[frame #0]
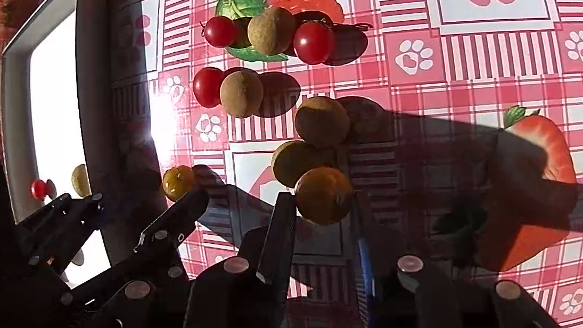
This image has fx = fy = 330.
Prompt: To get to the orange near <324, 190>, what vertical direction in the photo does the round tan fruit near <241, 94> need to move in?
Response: Down.

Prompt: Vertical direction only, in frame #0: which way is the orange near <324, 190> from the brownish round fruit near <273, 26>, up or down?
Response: Down.

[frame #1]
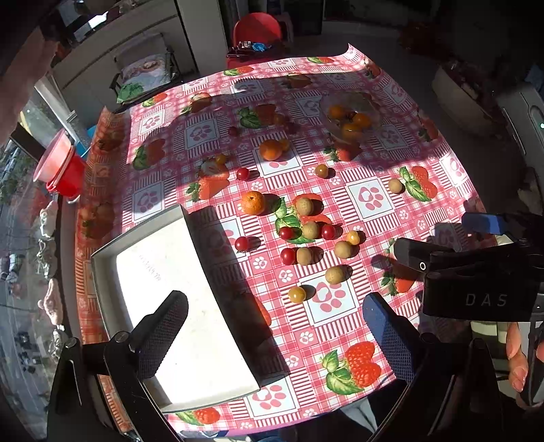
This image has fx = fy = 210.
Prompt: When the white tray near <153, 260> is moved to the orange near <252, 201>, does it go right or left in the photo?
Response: Right.

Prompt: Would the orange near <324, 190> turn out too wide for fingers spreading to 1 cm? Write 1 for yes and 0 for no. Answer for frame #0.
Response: 1

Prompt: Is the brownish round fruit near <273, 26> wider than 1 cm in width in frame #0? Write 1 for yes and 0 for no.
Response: 1

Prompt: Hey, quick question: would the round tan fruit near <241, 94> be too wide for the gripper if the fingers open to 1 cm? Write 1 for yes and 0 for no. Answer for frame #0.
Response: 1

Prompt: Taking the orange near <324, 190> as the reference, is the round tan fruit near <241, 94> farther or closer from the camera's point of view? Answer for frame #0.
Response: Farther.

